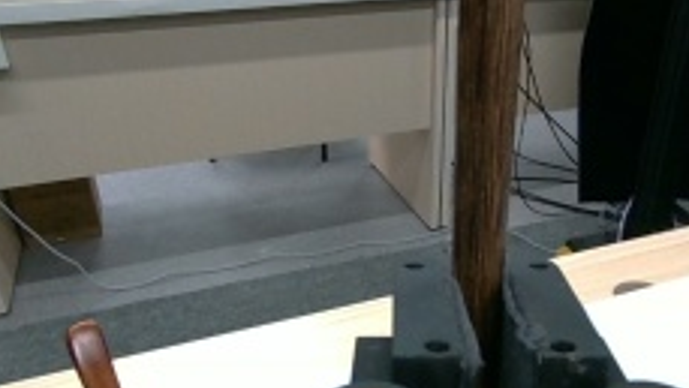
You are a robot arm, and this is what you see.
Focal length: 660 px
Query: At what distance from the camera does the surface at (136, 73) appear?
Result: 153 centimetres
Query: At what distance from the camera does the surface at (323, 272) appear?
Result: 179 centimetres
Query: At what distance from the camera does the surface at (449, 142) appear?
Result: 185 centimetres
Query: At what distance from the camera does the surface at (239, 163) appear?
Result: 249 centimetres
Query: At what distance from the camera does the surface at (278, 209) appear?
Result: 216 centimetres
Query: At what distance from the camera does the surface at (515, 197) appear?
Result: 214 centimetres
